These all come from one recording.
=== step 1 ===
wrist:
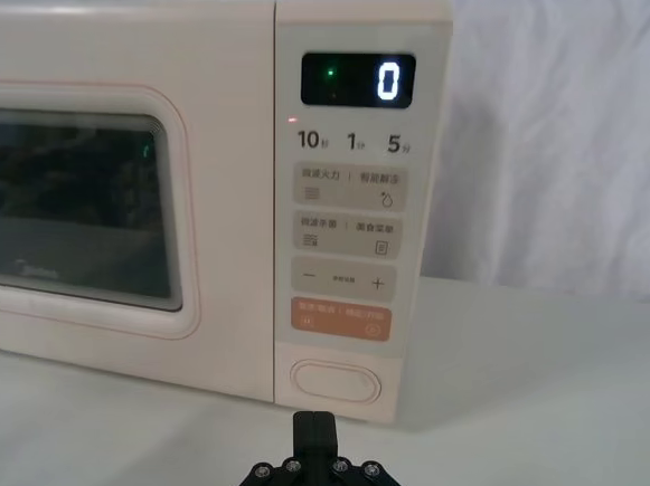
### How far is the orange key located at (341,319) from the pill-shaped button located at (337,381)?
Approximately 4.6 cm.

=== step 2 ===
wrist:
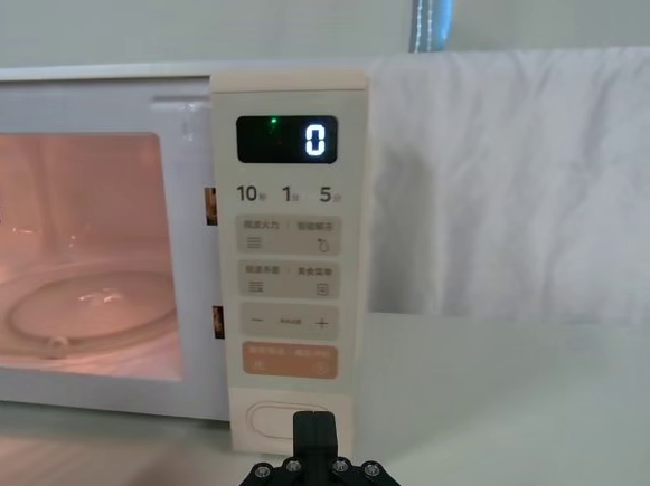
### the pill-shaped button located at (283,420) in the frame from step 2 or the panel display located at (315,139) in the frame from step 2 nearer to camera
The panel display.

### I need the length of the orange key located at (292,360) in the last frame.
Approximately 5.9 cm.

